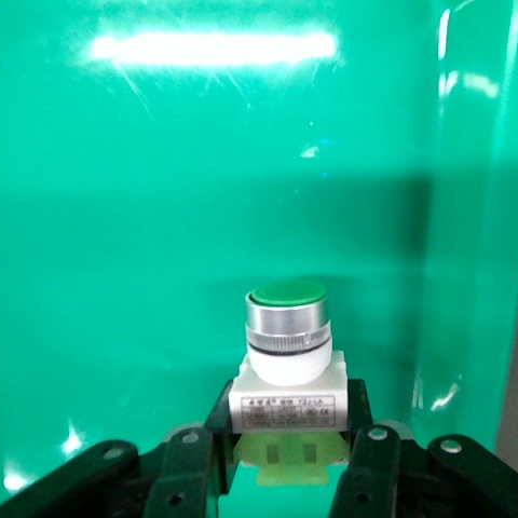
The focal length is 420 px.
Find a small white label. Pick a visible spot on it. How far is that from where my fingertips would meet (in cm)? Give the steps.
Where the fingertips would meet: pixel (296, 421), depth: about 16.4 cm
Small white label: pixel (286, 405), depth: about 13.2 cm
Ahead = object depth - fingertip depth = 13.2 - 16.4 = -3.2 cm
Right of the fingertips: about -0.1 cm
Down from the fingertips: about -1.8 cm
Straight-line distance = sqrt(ahead^2 + right^2 + down^2) = sqrt((-3.2)^2 + (-0.1)^2 + (-1.8)^2) = 3.7 cm
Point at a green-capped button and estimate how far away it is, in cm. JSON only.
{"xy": [288, 344], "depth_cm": 13.1}
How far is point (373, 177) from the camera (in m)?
0.147
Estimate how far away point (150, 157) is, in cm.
14.8
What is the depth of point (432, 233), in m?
0.150
